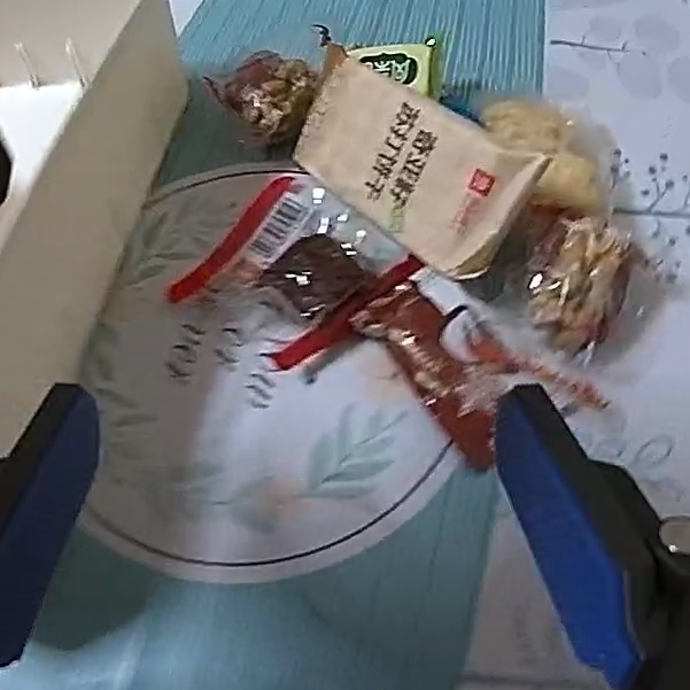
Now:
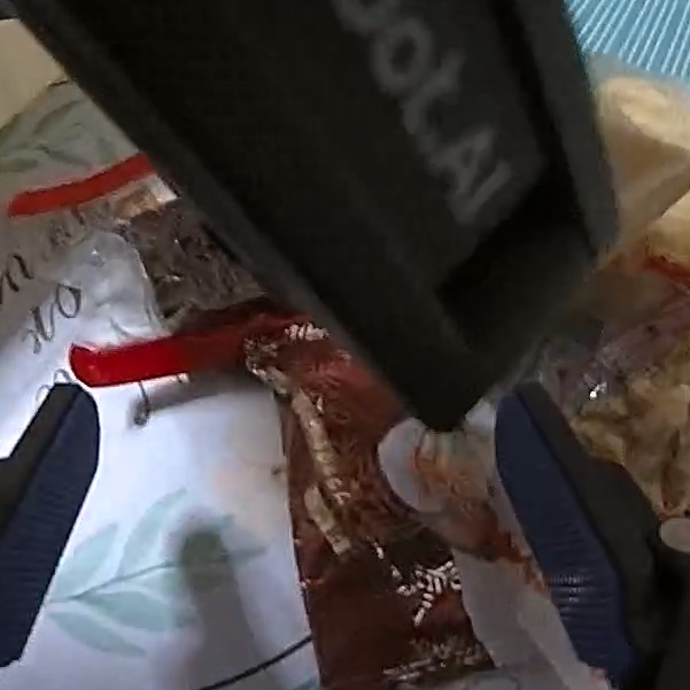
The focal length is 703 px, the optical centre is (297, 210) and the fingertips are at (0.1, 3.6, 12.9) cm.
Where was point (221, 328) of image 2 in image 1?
[336, 316]
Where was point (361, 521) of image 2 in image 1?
[450, 376]
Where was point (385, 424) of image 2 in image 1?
[441, 327]
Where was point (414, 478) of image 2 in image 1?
[465, 348]
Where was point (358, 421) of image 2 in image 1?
[428, 331]
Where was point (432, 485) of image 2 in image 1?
[474, 350]
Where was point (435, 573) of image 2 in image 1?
[492, 387]
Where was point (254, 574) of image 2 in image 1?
[407, 427]
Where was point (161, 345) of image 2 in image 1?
[312, 335]
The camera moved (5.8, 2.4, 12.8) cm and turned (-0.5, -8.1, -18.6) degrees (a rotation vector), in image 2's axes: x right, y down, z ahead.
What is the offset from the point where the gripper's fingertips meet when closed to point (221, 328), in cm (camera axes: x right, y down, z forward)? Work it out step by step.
In image 1: (336, 316)
Lens distortion: small
Without the rotation = (336, 316) rotated by (0.5, 8.1, 18.6) degrees = (400, 334)
Shift in x = 400 - 221 = 179 px
Pixels from centre = 400 - 297 = 103 px
Depth = (focal length · move right - pixels from centre · move ahead) / shift = (703 · 5.8 - 103 · 12.8) / 179 = (4077.4 - 1318.4) / 179 = 2759 / 179 = 15.4 cm
Right of the camera = (x - centre x) · depth / focal length = (221 - 297) · 15.4 / 703 = -1.7 cm
Down from the camera = (y - centre y) · depth / focal length = (328 - 210) · 15.4 / 703 = 2.6 cm
From the fingertips = (right, down, depth) - fingertips = (-1.7, 2.6, 15.4) - (0.1, 3.6, 12.9) = (-1.8, -1.0, 2.5) cm
Between the fingers? no
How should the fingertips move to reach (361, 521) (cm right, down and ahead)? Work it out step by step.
In image 1: (450, 376)
Lens distortion: significant, but it mostly cancels in the depth
Without the rotation = (450, 376) rotated by (0.5, 8.1, 18.6) degrees = (492, 433)
Shift in x = 492 - 361 = 131 px
Pixels from centre = 492 - 297 = 195 px
Depth = (focal length · move right - pixels from centre · move ahead) / shift = (703 · 5.8 - 195 · 12.8) / 131 = (4077.4 - 2496) / 131 = 1581.4 / 131 = 12.1 cm
Right of the camera ≈ 1.2 cm
Down from the camera ≈ 5.8 cm
From the fingertips = (right, down, depth) - fingertips = (1.2, 5.8, 12.1) - (0.1, 3.6, 12.9) = (1.1, 2.2, -0.8) cm
Between the fingers? no
